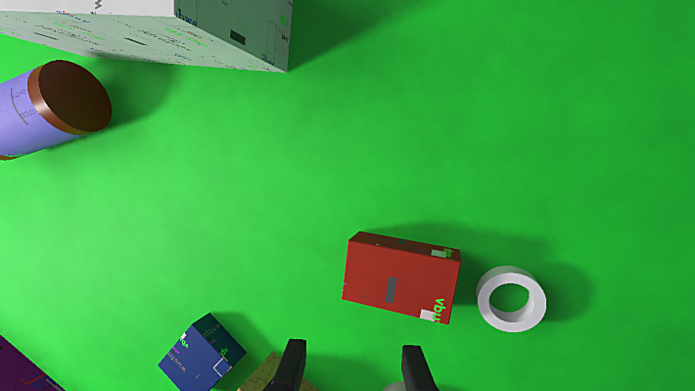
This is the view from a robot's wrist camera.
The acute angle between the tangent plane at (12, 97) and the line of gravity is 83°.
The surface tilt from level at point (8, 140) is 49°.
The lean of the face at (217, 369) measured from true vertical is 89°.
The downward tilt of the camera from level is 73°.
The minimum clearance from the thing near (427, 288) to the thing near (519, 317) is 19 millimeters.
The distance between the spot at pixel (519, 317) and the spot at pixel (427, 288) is 78 millimeters.
